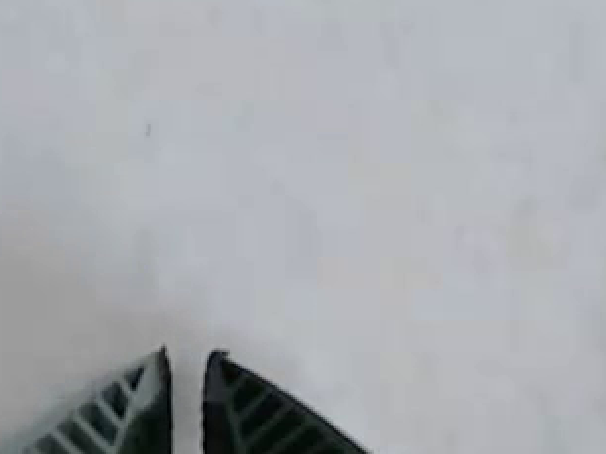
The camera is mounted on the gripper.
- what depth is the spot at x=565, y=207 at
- 13.0 cm.
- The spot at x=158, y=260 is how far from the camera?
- 12.6 cm.
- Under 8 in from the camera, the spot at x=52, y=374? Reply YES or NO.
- YES.
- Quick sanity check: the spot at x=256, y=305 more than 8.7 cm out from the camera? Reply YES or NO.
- YES.
